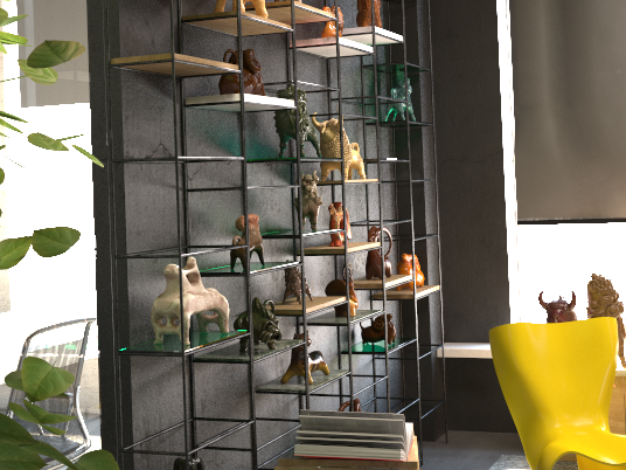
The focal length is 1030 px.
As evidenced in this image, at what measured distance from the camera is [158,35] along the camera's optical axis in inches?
156

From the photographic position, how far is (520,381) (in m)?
5.02

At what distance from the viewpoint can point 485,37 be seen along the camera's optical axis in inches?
253

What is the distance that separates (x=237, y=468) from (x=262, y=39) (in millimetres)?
1910

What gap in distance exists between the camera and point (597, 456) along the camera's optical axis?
14.9ft

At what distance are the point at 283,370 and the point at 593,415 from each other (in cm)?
151

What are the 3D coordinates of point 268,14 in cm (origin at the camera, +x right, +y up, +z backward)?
(-21, 101, -468)

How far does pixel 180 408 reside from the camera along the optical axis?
13.4 ft

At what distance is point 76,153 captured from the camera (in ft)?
11.9

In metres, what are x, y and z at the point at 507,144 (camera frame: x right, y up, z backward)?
(1.25, 0.58, -6.54)

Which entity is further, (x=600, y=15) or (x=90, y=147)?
(x=600, y=15)

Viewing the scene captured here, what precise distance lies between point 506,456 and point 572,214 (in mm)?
1506

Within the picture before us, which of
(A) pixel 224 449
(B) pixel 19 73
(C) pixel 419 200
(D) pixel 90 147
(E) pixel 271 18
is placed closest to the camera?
(B) pixel 19 73

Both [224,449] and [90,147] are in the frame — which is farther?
[224,449]

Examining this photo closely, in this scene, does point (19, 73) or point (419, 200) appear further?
point (419, 200)

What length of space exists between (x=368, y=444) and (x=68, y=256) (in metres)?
1.28

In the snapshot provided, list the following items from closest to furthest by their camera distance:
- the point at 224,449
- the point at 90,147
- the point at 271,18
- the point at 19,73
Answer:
the point at 19,73
the point at 90,147
the point at 224,449
the point at 271,18

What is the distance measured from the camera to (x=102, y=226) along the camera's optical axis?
375 cm

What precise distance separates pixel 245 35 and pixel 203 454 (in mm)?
1775

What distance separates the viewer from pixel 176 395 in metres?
4.07

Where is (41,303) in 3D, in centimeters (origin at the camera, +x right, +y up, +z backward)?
(-88, -22, -345)

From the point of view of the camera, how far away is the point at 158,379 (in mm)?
3954

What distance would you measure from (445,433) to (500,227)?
131cm
